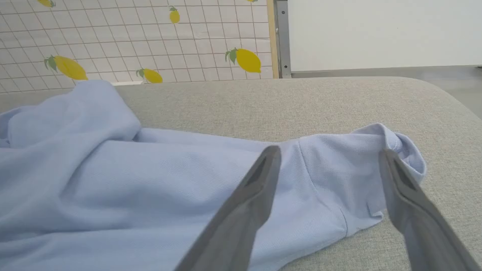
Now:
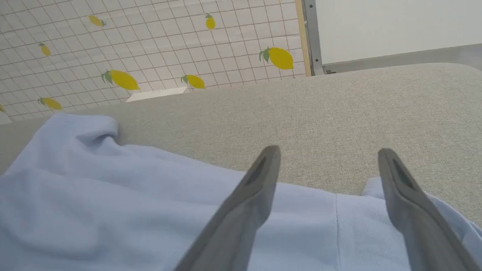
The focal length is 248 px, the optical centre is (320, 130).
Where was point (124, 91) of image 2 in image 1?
[69, 80]
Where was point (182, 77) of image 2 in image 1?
[137, 71]
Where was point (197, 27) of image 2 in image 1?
[159, 19]
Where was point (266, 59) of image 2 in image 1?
[232, 60]
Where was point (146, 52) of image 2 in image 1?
[99, 40]
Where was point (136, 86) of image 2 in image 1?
[84, 76]
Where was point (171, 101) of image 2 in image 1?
[118, 91]
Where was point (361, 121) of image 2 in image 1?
[322, 125]
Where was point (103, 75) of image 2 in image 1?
[46, 61]
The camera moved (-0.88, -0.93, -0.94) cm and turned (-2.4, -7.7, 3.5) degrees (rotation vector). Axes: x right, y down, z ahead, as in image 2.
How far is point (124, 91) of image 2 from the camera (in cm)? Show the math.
Same point in image 1: (69, 80)
Lens distortion: too large to triangulate
Estimated depth ~ 92.5 cm
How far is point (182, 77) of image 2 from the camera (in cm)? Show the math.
Same point in image 1: (137, 71)
Lens distortion: small
Corrected for the turn = (137, 71) rotated by (2.4, 7.7, -3.5) degrees = (179, 75)
Parallax in x = 179 - 182 = -3 px, too small to triangulate
Estimated depth ~ 91.8 cm
